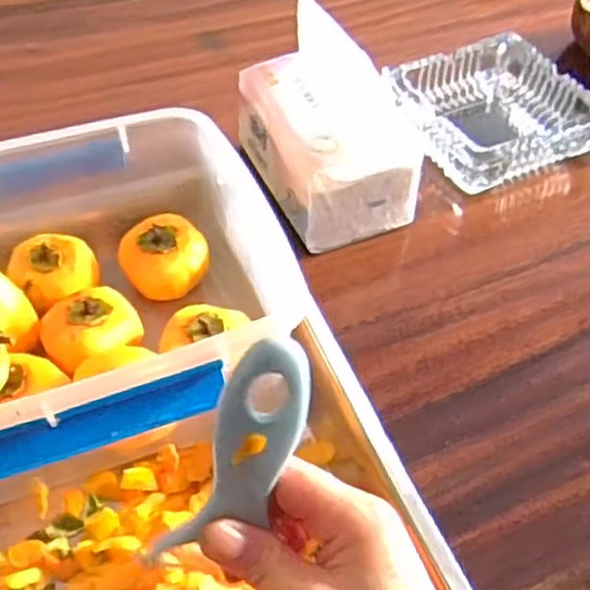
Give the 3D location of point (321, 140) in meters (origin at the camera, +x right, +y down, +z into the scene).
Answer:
(0.019, -0.110, 0.551)

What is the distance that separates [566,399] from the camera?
493 mm

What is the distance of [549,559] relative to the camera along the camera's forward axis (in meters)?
0.414

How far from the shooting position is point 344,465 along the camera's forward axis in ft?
1.421

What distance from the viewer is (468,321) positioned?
539mm

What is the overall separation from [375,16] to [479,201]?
28.4 centimetres

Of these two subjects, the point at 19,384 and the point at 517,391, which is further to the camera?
the point at 517,391

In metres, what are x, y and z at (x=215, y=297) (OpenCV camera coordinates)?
(-0.059, 0.003, 0.551)

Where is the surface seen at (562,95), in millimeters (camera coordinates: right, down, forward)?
(242, -177, 689)

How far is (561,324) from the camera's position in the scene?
0.543 metres

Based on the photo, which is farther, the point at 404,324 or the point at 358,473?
the point at 404,324

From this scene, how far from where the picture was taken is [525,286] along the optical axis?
56.8 cm

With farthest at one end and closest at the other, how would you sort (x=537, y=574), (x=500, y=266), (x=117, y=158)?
(x=500, y=266)
(x=117, y=158)
(x=537, y=574)

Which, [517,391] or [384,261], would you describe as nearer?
[517,391]

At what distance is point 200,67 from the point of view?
2.490 feet

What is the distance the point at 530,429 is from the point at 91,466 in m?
0.288

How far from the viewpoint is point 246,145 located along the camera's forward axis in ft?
2.122

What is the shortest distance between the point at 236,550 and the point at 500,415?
0.908ft

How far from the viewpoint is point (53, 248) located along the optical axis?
0.510 meters

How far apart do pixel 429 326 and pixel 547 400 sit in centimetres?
9.8

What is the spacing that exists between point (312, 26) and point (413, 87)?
0.481ft

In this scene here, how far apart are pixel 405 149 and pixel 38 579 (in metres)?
0.393

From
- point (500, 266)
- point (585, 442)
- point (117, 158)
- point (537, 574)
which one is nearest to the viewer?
point (537, 574)
